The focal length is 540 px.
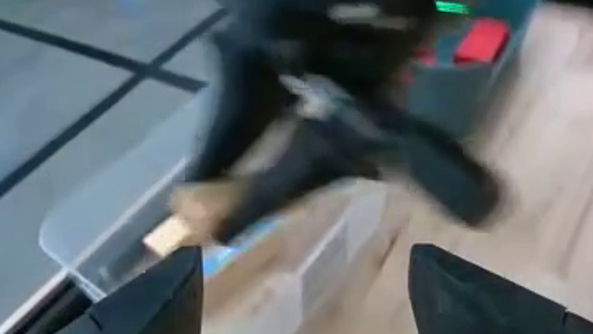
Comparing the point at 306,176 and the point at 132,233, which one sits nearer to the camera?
the point at 306,176

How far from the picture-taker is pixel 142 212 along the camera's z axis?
0.366 metres

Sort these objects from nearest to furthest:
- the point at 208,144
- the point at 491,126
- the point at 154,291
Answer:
the point at 154,291, the point at 208,144, the point at 491,126

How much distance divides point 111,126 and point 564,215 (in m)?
1.757

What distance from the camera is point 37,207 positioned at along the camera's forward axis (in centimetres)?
164.3

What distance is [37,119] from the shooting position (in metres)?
1.986

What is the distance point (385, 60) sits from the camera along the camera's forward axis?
21.1 cm

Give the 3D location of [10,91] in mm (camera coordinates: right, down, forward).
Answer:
(-1199, -316, 2157)

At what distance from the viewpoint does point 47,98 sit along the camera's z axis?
208.2 cm

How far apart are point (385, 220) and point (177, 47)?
2006 millimetres

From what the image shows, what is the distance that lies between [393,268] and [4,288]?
1.419 meters

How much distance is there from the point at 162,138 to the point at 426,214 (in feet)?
0.626

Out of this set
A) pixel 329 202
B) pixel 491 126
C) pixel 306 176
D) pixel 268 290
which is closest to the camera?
pixel 306 176

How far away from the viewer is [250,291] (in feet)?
1.138

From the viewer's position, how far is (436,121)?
409 mm

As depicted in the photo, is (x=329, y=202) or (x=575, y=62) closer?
(x=329, y=202)

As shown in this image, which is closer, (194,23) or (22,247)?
(22,247)

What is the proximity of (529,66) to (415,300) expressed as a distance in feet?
1.440

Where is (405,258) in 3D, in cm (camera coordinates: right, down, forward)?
(7.1, 6.0, 35.7)

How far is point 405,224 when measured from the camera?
378mm

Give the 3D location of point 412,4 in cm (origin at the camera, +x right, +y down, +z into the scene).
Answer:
(4.1, -5.9, 19.8)

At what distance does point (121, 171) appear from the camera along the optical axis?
334 millimetres

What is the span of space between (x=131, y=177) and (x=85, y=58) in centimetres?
213.9
